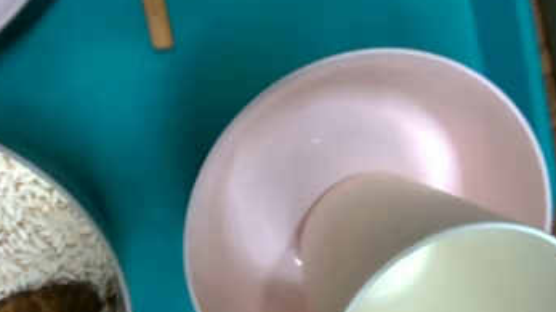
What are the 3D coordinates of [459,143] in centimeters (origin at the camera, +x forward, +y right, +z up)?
(17.7, 6.3, 0.5)

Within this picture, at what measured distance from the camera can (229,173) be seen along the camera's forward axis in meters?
0.154

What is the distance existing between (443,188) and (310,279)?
2.57 inches

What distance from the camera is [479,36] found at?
197mm

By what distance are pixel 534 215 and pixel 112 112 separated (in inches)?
5.83

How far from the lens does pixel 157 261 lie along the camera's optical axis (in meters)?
0.199

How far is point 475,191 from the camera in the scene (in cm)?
18.2

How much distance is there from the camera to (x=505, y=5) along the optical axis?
0.186 meters

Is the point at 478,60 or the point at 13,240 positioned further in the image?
the point at 478,60

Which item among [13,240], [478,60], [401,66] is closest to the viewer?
[401,66]

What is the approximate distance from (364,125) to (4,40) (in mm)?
120

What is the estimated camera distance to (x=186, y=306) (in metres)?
0.203

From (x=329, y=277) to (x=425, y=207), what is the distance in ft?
0.105

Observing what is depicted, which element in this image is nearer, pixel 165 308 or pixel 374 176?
pixel 374 176

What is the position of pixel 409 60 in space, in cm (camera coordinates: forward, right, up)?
(14.9, 3.8, 2.7)

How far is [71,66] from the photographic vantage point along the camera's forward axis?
184 millimetres

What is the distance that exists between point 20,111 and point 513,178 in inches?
6.55

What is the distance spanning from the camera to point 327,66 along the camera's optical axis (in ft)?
0.483

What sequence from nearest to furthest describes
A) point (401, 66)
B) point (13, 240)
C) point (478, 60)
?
point (401, 66) → point (13, 240) → point (478, 60)

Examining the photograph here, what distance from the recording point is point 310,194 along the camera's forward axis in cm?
18.7

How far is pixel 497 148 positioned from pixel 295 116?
0.221ft

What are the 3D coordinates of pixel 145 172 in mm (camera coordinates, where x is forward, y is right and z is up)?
(192, -47, -6)
